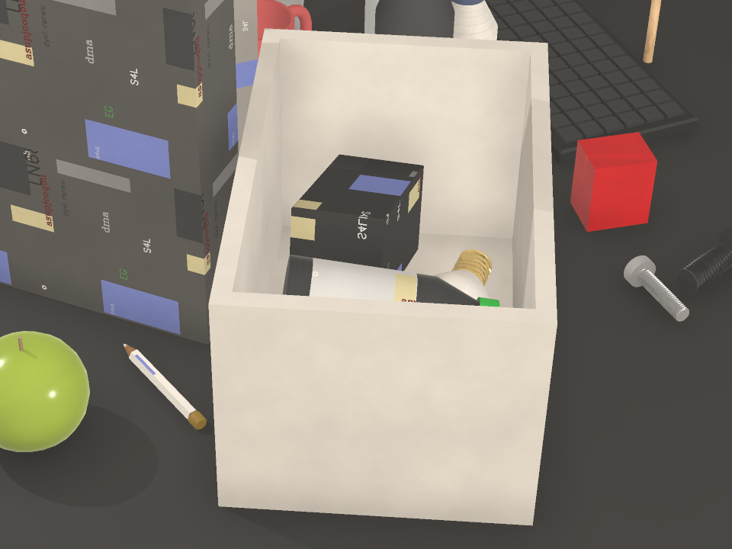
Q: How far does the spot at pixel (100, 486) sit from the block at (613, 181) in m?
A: The distance from the block at (613, 181) to the spot at pixel (100, 486) is 0.453 meters.
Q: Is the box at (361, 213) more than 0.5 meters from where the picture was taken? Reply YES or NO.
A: YES
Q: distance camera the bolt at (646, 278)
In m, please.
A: From the lens, the bolt at (646, 278) is about 1.262 meters away.
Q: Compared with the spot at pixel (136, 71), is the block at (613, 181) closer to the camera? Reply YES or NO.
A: NO
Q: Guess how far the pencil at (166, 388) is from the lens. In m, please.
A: The pencil at (166, 388) lies at roughly 1.171 meters from the camera.
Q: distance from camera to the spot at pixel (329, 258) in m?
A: The spot at pixel (329, 258) sits 1.166 meters from the camera.
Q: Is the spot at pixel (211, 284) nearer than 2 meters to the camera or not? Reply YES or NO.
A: YES
